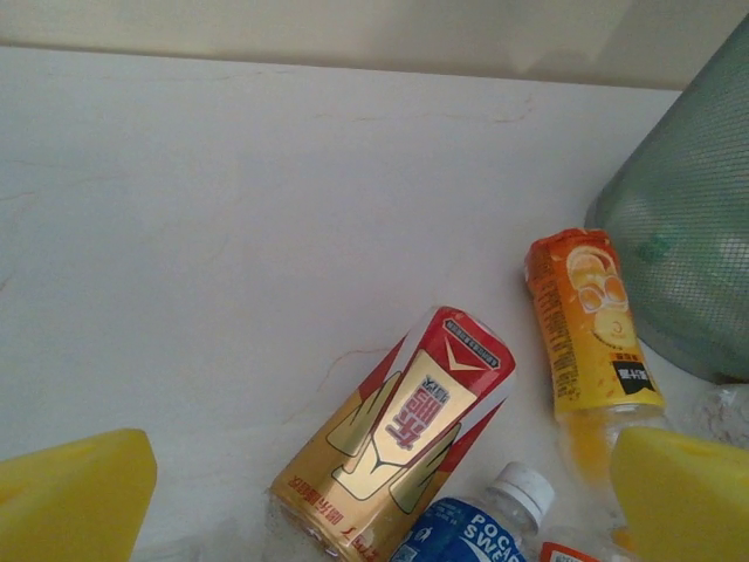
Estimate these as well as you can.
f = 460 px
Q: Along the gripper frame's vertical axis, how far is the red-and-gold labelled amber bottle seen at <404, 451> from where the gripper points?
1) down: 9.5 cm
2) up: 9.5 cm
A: 1
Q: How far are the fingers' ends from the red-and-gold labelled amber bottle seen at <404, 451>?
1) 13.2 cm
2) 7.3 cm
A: 1
